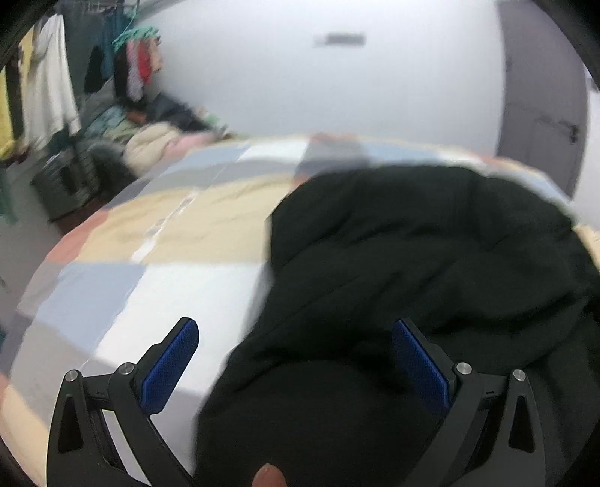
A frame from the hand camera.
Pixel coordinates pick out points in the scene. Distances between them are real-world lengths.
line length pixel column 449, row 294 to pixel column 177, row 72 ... 203.4 cm
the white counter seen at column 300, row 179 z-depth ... Not visible
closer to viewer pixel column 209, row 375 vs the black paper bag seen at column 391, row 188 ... Black paper bag not visible
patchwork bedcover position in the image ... column 150, row 262
